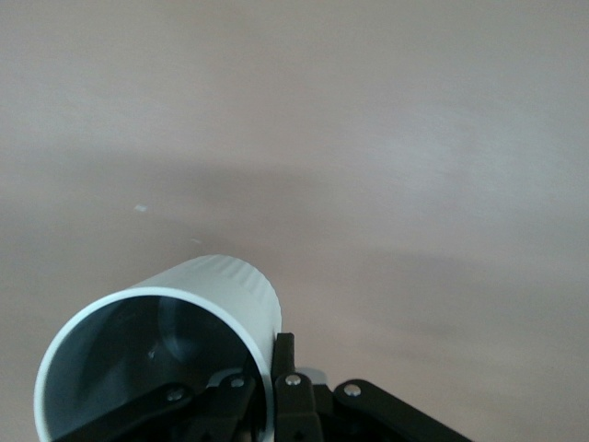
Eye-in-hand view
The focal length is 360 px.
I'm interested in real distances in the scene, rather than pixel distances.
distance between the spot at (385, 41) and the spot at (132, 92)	0.25 m
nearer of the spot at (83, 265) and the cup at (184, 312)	The cup at (184, 312)
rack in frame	No
